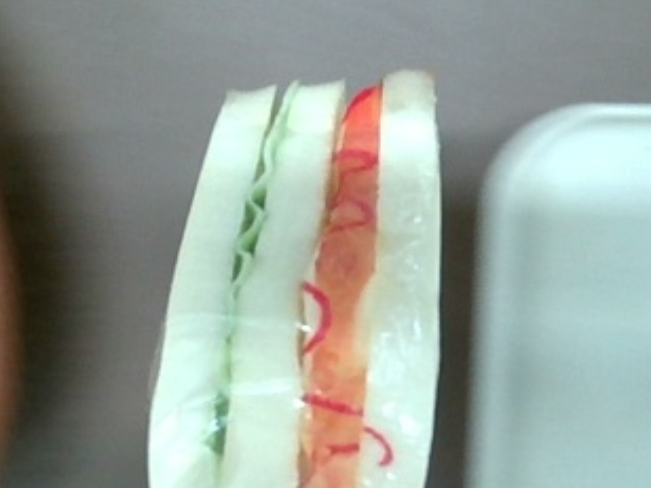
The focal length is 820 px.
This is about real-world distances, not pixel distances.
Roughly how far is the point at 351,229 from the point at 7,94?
0.587 feet

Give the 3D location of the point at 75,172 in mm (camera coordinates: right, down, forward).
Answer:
(-87, -24, 293)

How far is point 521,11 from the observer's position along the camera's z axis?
0.883 ft

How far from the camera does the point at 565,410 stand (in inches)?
11.40

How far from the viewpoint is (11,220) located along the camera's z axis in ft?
0.980

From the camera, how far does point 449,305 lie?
11.37 inches

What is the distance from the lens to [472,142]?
278 mm

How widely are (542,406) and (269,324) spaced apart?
6.82 inches

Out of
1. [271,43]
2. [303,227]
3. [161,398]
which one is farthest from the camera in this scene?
[271,43]

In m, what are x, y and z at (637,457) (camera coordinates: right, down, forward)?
(0.114, 0.078, 0.290)

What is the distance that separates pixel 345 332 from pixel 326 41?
154mm

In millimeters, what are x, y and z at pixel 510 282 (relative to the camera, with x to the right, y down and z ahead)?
(64, 13, 282)

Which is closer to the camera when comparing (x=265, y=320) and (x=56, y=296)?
(x=265, y=320)

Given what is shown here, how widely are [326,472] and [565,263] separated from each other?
0.172 meters

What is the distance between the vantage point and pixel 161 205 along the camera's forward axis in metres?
0.292

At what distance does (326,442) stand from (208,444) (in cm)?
2.0

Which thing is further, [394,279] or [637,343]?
[637,343]

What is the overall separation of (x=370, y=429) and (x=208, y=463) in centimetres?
2.8

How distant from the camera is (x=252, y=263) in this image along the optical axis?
0.158 metres

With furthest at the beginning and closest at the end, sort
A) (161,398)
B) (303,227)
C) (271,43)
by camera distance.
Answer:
(271,43), (303,227), (161,398)

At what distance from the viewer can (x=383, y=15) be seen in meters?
0.274

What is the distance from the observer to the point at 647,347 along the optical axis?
282 mm

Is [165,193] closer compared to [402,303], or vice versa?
[402,303]
